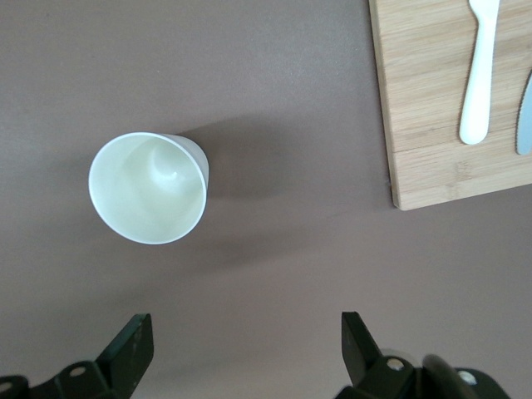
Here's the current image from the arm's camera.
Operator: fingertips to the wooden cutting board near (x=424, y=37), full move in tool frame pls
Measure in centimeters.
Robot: right 13.3, up 17.5 and forward 10.3
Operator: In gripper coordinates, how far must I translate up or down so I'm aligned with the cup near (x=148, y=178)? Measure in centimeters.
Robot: up 6.5
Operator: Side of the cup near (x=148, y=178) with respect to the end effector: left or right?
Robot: left
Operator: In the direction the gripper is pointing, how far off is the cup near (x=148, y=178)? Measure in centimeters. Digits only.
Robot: 12.7
